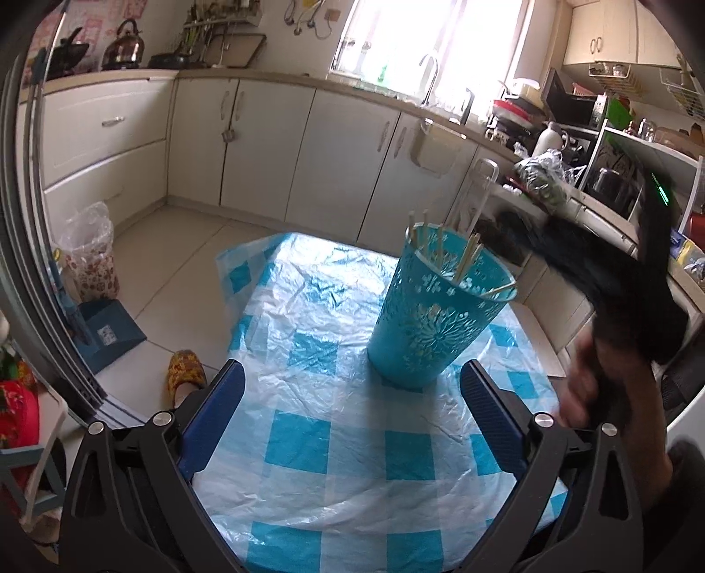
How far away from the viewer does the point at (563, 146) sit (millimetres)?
It's 882 mm away.
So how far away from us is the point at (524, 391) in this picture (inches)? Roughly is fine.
Approximately 13 in.
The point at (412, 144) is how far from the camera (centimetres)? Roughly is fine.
About 102 cm.
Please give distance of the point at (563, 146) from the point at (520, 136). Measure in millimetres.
About 308 mm, straight-line.
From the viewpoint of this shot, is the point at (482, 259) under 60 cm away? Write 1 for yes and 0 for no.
1
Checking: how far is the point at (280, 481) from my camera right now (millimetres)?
I'd say 176 mm.
